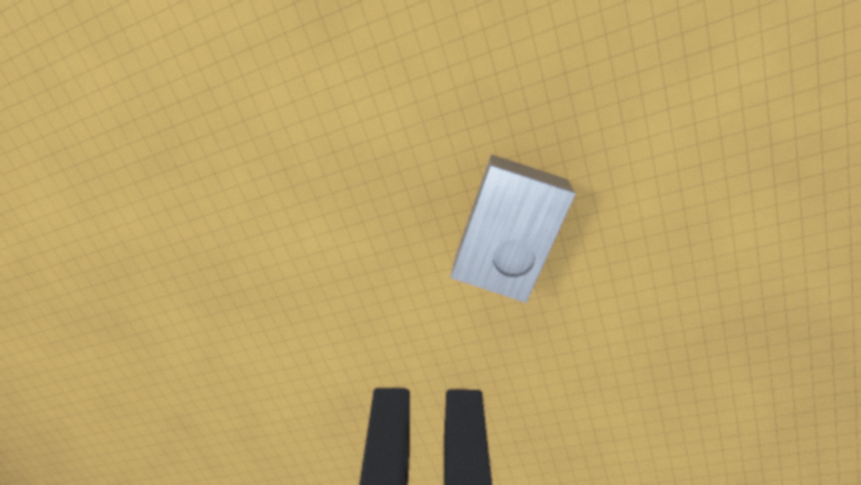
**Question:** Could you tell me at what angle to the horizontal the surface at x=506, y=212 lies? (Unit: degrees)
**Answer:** 0°.

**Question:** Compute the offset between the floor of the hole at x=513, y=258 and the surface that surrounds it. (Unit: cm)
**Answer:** 0.5 centimetres.

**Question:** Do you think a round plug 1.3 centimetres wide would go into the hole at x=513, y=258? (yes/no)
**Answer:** Yes.

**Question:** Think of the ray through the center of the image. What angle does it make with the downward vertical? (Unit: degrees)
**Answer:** 24°.

